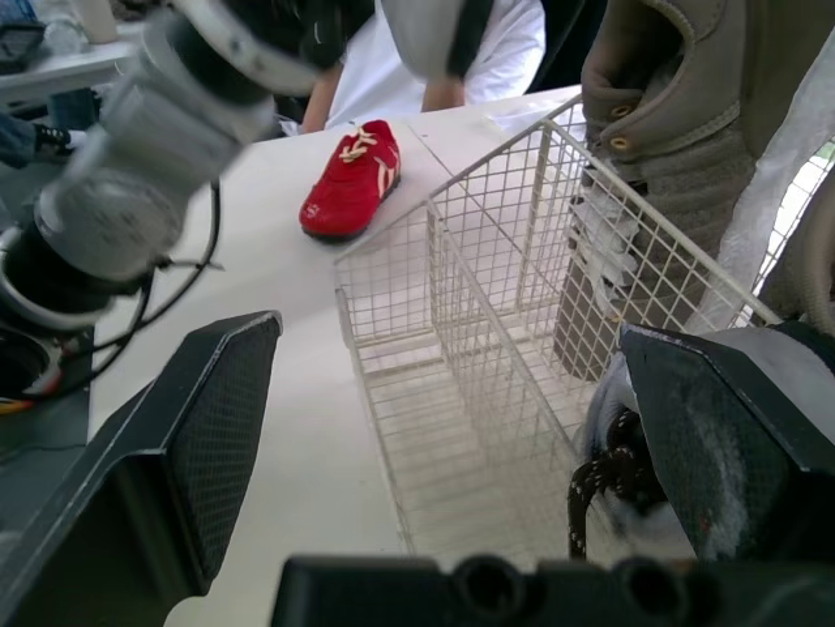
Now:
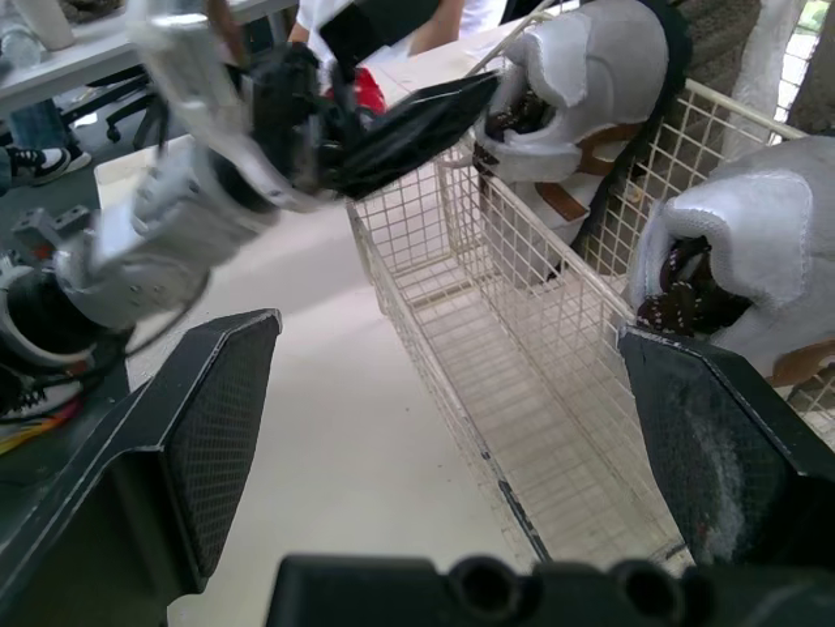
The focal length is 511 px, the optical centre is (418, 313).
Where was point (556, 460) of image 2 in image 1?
hidden
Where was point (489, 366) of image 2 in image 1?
[446, 453]
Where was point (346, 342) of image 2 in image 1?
[311, 400]
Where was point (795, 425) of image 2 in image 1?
on the gripper
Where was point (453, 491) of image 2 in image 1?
hidden
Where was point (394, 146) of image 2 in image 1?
moved
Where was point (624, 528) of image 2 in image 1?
out of view
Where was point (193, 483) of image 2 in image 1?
on the gripper
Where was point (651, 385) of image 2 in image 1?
on the gripper
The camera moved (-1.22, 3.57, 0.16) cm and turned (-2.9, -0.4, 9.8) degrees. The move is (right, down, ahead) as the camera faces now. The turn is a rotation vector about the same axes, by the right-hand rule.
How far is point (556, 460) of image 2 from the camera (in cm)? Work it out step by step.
In image 1: hidden, so can't triangulate
Depth ≈ 28.4 cm
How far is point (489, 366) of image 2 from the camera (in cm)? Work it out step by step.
In image 1: (446, 453)
Lens distortion: small
Without the rotation = (446, 453) rotated by (2.9, 0.4, -9.8) degrees = (470, 419)
Disparity in y = 419 - 366 = 53 px
Pixels from centre = 419 - 313 = 106 px
Depth = (focal length × move down - pixels from centre × move ahead) / disparity = (511 × 3.57 - 106 × 0.16) / 53 = (1824.27 - 16.96) / 53 = 1807.31 / 53 = 34.1 cm
